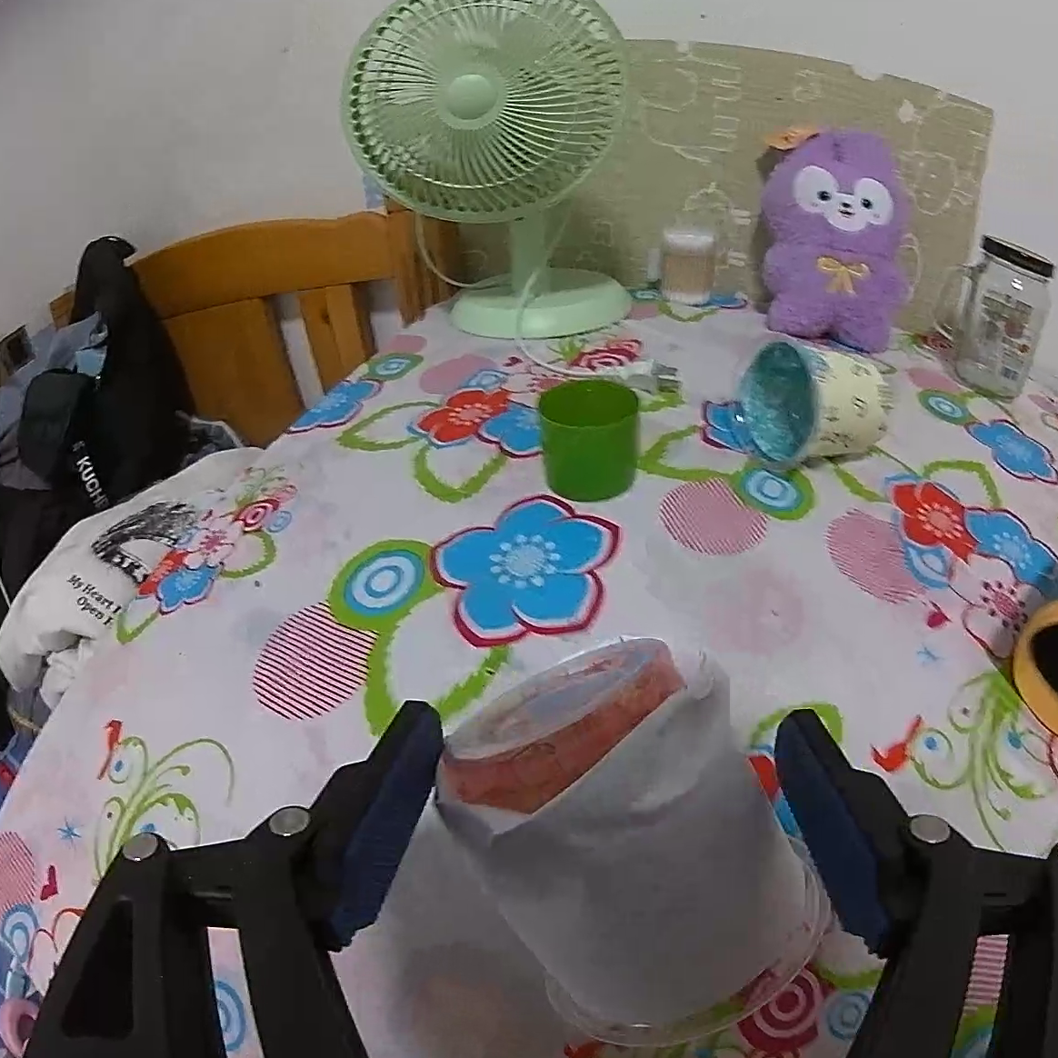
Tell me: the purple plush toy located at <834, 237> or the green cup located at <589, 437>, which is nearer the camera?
the green cup
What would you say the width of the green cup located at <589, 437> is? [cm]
4.8 centimeters
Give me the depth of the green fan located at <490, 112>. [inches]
11.2 inches
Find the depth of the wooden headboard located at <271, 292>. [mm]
590 millimeters
